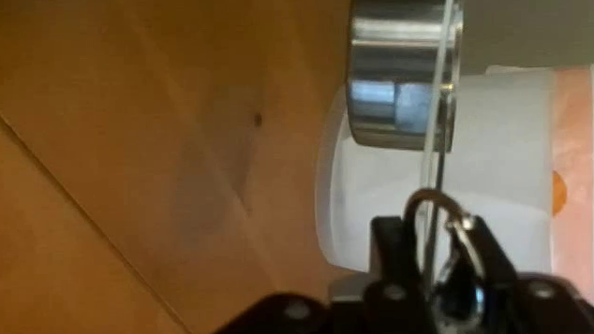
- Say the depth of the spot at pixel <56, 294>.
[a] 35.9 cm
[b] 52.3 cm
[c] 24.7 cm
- c
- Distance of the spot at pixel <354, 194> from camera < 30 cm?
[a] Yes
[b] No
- b
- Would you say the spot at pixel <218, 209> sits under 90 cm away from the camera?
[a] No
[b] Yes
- b
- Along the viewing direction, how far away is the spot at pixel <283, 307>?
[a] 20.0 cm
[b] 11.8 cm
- b
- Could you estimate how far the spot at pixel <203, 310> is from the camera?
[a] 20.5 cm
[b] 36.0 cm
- b
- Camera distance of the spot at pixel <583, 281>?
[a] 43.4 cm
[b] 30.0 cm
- a
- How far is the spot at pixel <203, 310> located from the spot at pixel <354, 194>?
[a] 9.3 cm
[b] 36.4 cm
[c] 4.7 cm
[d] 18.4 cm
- d
